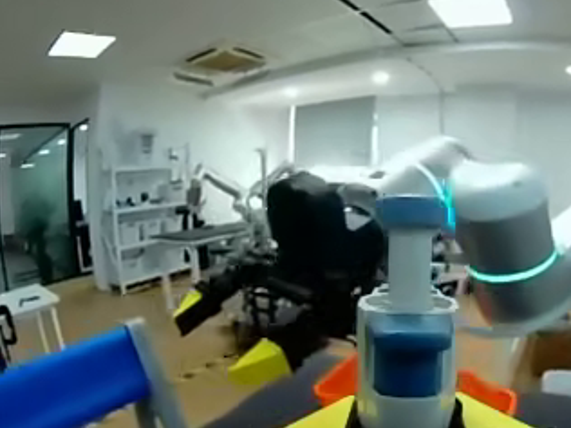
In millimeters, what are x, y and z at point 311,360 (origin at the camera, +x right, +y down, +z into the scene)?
(49, 328, 823)

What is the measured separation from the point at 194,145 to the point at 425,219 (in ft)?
18.465

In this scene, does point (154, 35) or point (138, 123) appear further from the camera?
point (138, 123)

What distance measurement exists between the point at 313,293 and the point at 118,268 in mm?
4519

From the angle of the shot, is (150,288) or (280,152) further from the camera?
(280,152)

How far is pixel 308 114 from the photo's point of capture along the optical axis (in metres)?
6.438

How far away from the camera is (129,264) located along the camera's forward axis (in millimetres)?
4407

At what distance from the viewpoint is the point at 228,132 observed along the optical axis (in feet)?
19.469

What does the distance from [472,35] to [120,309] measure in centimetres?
441.8

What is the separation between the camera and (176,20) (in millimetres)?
2981

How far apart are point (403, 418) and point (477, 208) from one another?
0.951 ft

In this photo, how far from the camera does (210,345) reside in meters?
2.753

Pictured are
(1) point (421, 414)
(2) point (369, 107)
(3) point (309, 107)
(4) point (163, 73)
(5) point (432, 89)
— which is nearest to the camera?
(1) point (421, 414)

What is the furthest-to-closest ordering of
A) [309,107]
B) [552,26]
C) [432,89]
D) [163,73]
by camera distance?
1. [309,107]
2. [432,89]
3. [163,73]
4. [552,26]

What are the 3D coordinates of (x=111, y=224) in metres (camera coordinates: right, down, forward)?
(-2.192, 0.075, 4.419)

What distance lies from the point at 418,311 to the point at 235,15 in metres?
3.430

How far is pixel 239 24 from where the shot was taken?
320.0cm

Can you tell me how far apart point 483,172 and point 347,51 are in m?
4.068

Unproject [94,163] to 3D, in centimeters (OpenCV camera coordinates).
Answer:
(-247.9, -67.6, 445.0)

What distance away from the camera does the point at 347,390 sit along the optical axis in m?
0.606

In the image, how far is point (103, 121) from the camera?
171.76 inches

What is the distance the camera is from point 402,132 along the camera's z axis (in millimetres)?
5385

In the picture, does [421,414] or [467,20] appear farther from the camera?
[467,20]
